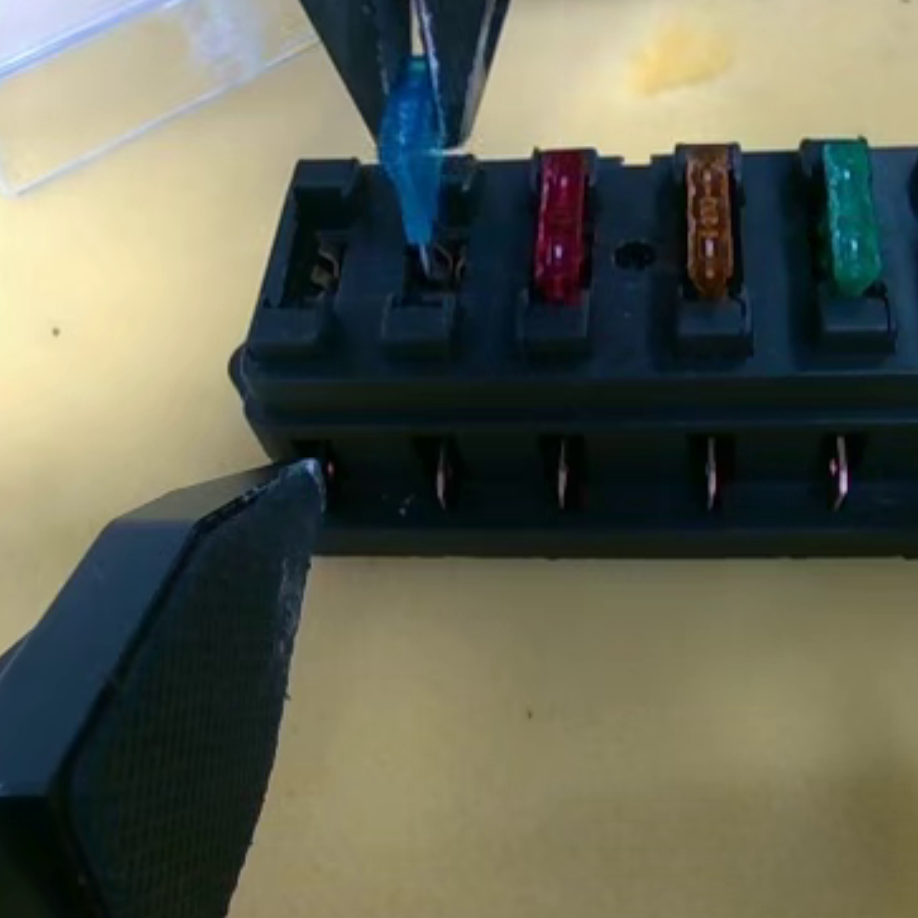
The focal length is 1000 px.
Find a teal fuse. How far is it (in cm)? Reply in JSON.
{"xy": [848, 238], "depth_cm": 11.6}
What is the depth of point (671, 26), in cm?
19.3
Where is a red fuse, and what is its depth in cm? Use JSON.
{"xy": [560, 213], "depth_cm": 12.1}
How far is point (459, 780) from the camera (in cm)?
11.8
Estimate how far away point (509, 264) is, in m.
0.122
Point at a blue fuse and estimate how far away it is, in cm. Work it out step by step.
Location: (408, 132)
Opposite edges: (410, 59), (410, 244)
Apparent size = 244 − 59 = 185 px
Real size ≈ 2.1 cm
Distance from the camera = focal length × real size ÷ apparent size = 1000 × 2.1 ÷ 185 = 11.4 cm
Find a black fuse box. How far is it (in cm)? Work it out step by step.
Location: (489, 418)
Opposite edges: (658, 158), (658, 555)
Apparent size = 555 − 158 = 397 px
Real size ≈ 5.1 cm
Distance from the camera = focal length × real size ÷ apparent size = 1000 × 5.1 ÷ 397 = 12.8 cm
